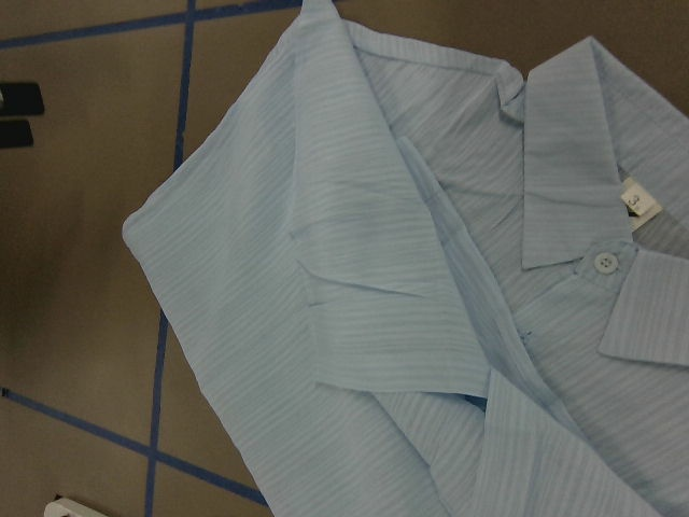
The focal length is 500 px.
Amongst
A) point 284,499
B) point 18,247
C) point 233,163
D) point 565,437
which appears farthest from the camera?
point 18,247

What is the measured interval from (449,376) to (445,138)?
157 mm

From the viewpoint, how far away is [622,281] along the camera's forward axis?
289mm

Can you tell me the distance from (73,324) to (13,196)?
0.170 metres

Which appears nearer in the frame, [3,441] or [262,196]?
[262,196]

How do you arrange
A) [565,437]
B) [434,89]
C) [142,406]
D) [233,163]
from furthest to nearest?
[142,406]
[233,163]
[434,89]
[565,437]

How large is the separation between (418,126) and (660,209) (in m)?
0.155

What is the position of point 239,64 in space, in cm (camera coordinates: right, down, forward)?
(-8.8, -15.9, 41.0)

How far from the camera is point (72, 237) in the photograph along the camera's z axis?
50.6 cm

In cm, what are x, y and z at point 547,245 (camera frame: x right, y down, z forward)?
(12.3, -0.7, 30.5)

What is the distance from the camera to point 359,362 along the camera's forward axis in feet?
1.153

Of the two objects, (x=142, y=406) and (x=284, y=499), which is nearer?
(x=284, y=499)

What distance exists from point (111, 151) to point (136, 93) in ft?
0.202

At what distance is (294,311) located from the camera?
379 millimetres

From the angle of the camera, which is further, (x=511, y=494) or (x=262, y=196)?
(x=262, y=196)

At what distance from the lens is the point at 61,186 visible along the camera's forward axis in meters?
0.514

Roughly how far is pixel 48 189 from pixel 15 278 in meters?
0.112

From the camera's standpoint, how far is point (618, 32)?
289 millimetres

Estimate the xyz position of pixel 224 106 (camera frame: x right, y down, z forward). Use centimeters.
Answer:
(-10.2, -12.7, 41.8)

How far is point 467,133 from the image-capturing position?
1.064 ft

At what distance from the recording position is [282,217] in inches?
15.12

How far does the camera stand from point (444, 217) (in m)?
0.329

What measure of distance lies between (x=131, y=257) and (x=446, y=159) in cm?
30.9
